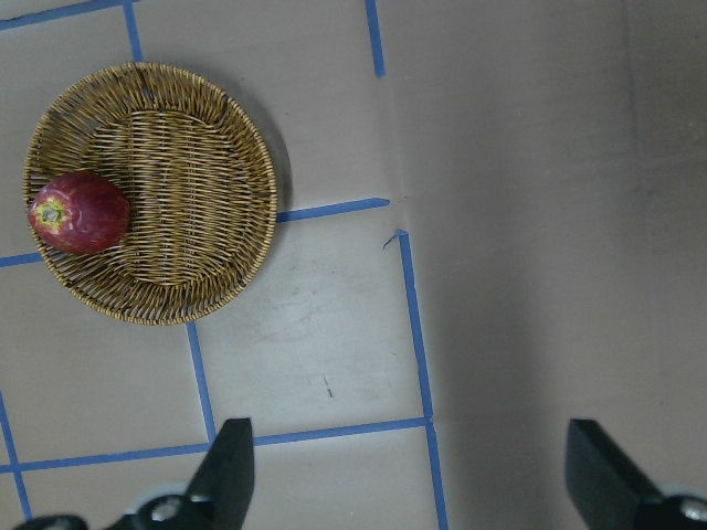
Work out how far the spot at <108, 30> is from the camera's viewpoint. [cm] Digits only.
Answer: 50.9
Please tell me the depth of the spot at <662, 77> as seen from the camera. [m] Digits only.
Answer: 0.487
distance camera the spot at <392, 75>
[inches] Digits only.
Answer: 19.7
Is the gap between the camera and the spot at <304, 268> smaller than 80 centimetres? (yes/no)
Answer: yes
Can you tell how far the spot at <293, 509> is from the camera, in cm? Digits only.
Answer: 55.8
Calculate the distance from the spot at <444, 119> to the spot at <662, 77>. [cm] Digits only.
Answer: 21.0
